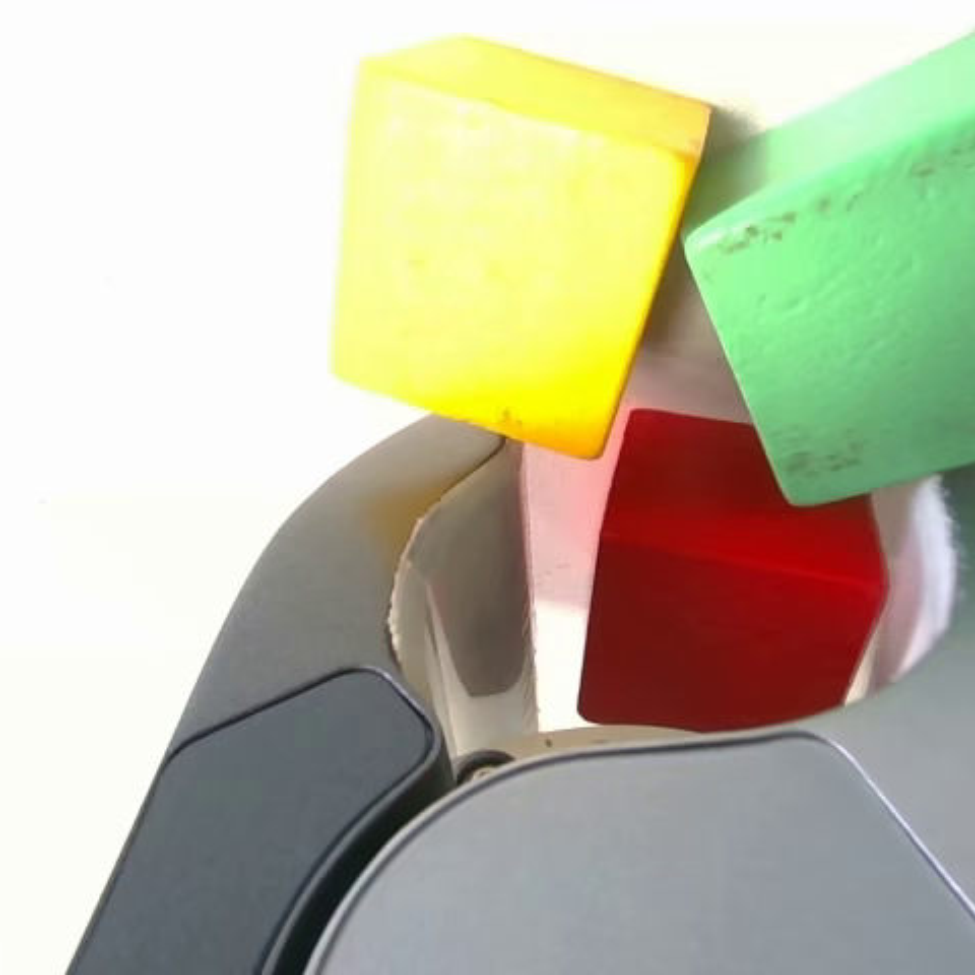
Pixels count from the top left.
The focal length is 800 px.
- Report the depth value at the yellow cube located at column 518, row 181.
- I'd estimate 8.8 centimetres.
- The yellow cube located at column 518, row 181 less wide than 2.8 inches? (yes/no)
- Yes
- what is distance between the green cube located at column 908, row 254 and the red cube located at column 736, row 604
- About 4.9 centimetres apart.
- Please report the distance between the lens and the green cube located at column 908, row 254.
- It's roughly 7.9 centimetres from the lens.
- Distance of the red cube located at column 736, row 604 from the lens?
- 10.7 centimetres.
